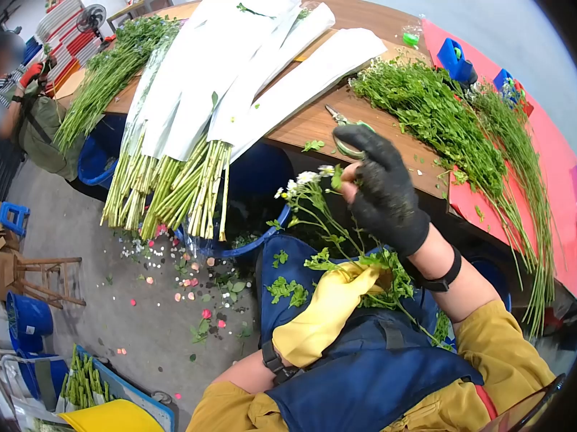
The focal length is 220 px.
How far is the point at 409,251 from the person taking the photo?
0.23m

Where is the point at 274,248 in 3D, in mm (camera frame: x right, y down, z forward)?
(-34, 82, 564)

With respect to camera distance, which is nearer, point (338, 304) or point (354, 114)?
point (338, 304)

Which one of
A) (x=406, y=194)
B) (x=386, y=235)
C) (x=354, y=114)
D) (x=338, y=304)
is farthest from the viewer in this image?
(x=354, y=114)

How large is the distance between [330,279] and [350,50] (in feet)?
1.97

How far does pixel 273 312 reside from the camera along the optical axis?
0.46 m

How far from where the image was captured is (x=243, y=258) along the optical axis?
109.9 cm

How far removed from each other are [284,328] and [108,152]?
1414 mm

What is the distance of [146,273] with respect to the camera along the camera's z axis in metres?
1.12

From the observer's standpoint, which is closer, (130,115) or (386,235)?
(386,235)

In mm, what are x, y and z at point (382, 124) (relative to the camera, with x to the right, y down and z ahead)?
(221, -207, 447)

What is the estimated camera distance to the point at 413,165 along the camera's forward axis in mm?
408

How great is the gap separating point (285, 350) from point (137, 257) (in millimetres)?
1289

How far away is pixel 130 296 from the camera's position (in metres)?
1.07

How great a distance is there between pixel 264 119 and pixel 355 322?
0.43 meters

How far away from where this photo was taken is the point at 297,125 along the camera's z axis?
45.7cm

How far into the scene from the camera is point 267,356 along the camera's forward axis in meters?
0.28

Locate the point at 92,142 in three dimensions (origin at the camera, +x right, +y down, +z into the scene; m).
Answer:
(-1.227, -0.467, 0.925)

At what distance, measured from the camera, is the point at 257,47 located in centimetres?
41.1

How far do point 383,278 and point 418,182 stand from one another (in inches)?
8.47

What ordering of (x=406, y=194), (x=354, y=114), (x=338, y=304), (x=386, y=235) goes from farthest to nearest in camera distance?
(x=354, y=114) > (x=338, y=304) > (x=386, y=235) > (x=406, y=194)

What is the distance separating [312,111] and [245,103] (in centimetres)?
15.5
